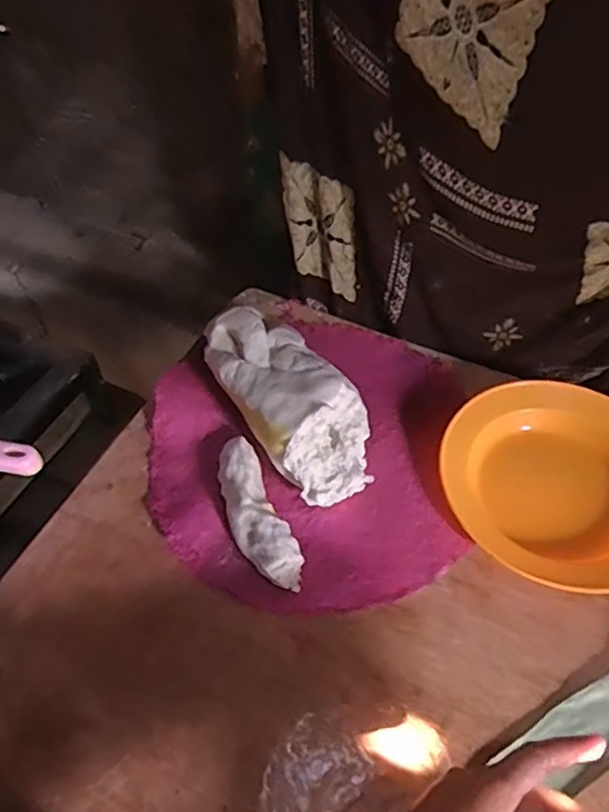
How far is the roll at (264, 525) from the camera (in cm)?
57.2
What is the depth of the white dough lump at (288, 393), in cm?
61.9
